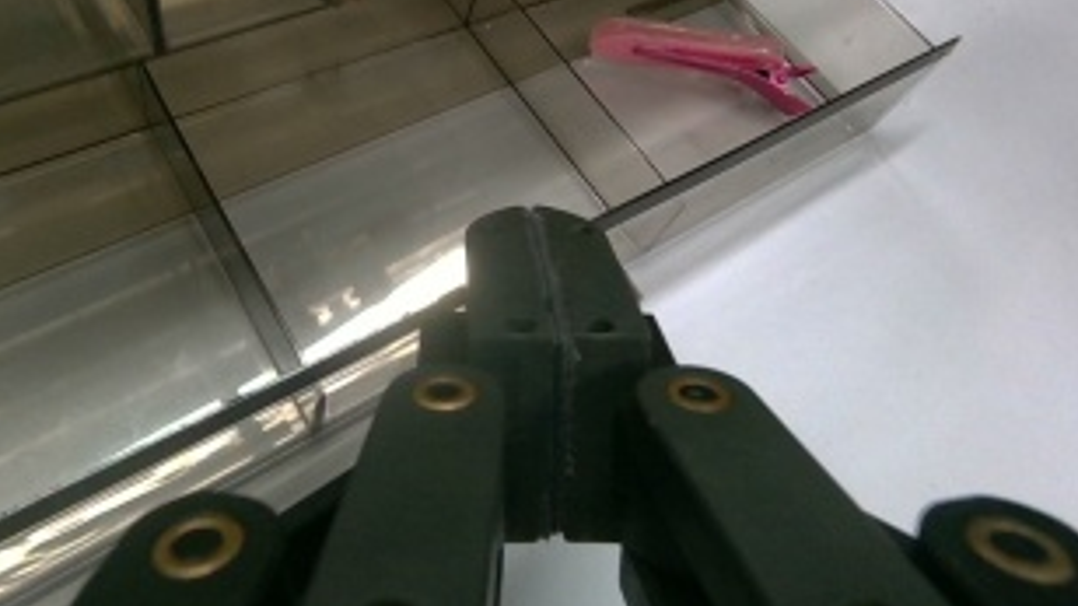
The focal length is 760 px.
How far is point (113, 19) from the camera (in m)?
0.10
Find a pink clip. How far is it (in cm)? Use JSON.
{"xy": [740, 57], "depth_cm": 18.5}
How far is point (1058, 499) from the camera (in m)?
0.14
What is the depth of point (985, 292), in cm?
16.5
